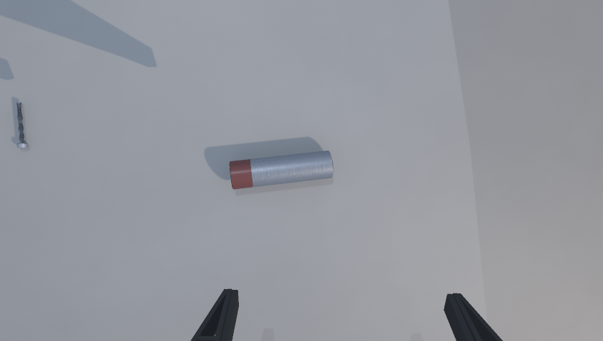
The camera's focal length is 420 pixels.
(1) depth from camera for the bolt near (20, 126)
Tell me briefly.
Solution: The depth is 0.251 m.
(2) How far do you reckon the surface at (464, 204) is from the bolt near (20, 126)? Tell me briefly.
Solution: ~0.297 m
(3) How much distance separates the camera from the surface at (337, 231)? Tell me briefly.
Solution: Approximately 0.295 m.
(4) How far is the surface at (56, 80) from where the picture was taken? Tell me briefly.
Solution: Around 0.254 m.
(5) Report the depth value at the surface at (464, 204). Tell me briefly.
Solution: It's 0.304 m away.
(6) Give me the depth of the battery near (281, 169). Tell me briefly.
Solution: 0.263 m, roughly.
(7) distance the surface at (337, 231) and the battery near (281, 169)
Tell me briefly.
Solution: Around 0.066 m, point to point.
